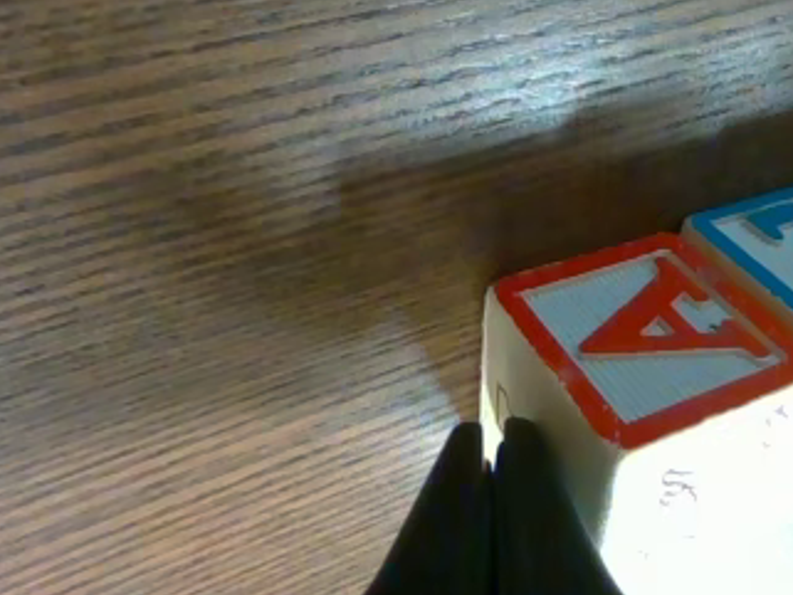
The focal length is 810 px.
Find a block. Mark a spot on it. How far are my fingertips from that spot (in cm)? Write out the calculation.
Where the fingertips would meet: pixel (493, 463), depth ≈ 9.5 cm
Block: pixel (638, 359), depth ≈ 8.9 cm
Forward = object depth - fingertip depth = 8.9 - 9.5 = -0.6 cm
Right of the fingertips ≈ 1.6 cm
Down from the fingertips ≈ -1.4 cm
Total distance = √(forward² + right² + down²) = √((-0.6)² + 1.6² + (-1.4)²) = 2.2 cm
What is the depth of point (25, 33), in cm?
6.5
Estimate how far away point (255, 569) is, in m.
0.109
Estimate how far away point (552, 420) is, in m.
0.089
